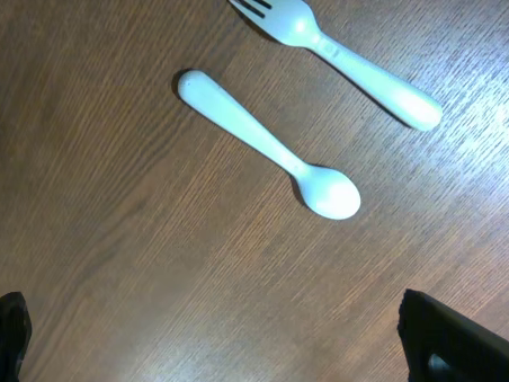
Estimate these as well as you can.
What's the spacing between the jaw tips and the fork, in inches?
7.3 inches
Where is the white utensil at pixel (329, 192) left-right relative to the gripper fingers, and how far, in inches?
right by 3.4 inches
What's the approach distance from the fingertips to the white utensil at pixel (329, 192), in inches?
6.3 inches
